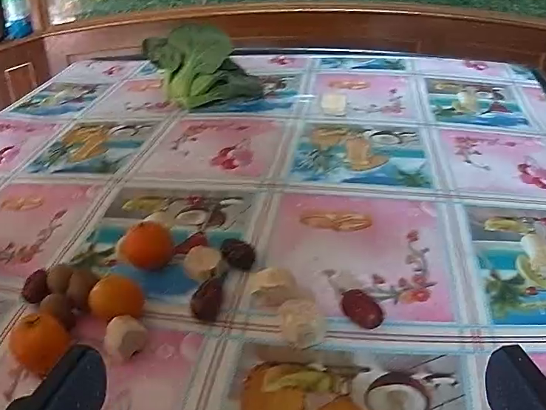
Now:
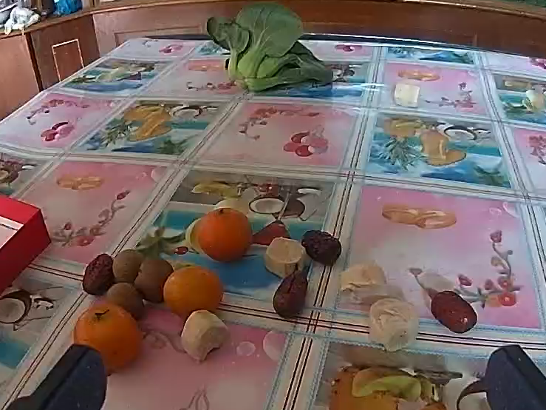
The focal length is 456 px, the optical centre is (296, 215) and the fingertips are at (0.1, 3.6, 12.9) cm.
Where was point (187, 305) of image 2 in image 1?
[109, 311]
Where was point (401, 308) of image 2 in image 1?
[307, 308]
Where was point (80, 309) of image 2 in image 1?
[19, 320]
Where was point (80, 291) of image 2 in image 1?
[19, 304]
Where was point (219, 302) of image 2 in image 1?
[141, 308]
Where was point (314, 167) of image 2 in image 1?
[238, 179]
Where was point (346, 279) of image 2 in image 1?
[257, 282]
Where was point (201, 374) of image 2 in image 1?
[124, 375]
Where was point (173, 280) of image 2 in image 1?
[97, 289]
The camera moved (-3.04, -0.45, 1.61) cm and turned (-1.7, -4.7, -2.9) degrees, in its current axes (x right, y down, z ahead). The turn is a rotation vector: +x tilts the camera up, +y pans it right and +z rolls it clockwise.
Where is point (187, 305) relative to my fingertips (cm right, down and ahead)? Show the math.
Match in image 1: (109, 311)
Lens distortion: too large to triangulate
Depth ≈ 23.3 cm
Right of the camera ≈ -5.7 cm
Down from the camera ≈ 4.7 cm
From the fingertips = (right, down, depth) − fingertips = (-5.7, 4.7, 23.3) − (0.1, 3.6, 12.9) = (-5.8, 1.1, 10.4) cm
If I closed now, would that point be between the fingertips? no
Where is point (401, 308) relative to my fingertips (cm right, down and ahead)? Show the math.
Match in image 1: (307, 308)
Lens distortion: small
With the camera's turn undone = (307, 308) rotated by (1.7, 4.7, 2.9) degrees = (340, 296)
Parallax in x = 340 − 401 = -61 px
Pixels from centre = 340 − 296 = 44 px
Depth = (focal length × move right − pixels from centre × move ahead) ÷ parallax = (456 × (-3.04) − 44 × 1.61) ÷ (-61) = (-1386.24 − 70.84) ÷ (-61) = -1457.08 ÷ (-61) = 23.9 cm
Right of the camera ≈ 5.7 cm
Down from the camera ≈ 5.1 cm
From the fingertips = (right, down, depth) − fingertips = (5.7, 5.1, 23.9) − (0.1, 3.6, 12.9) = (5.6, 1.5, 11.0) cm
If I closed now, would that point be between the fingertips? no
